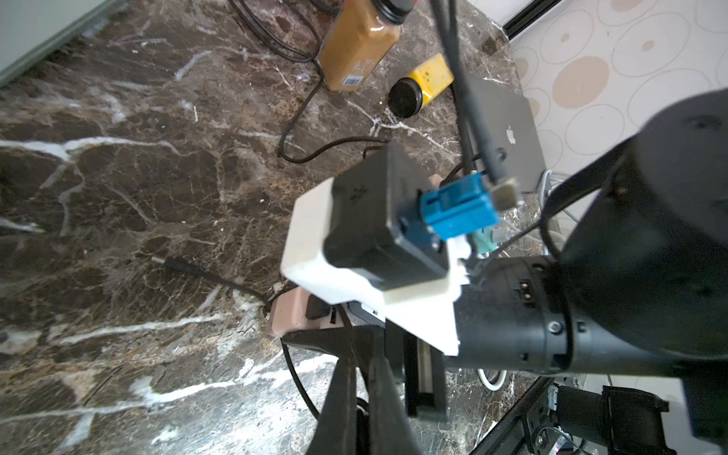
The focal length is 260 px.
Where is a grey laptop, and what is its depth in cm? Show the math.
Location: (506, 108)
Edge pixels: (493, 81), (537, 184)
Apparent size = √((537 − 493)² + (184 − 81)²) = 112 px
Real size ≈ 22.2 cm
Depth = focal length × real size / apparent size = 260 × 22.2 / 112 = 51.5 cm
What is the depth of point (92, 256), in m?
0.155
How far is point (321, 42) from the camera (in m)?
0.292
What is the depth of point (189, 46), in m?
0.210
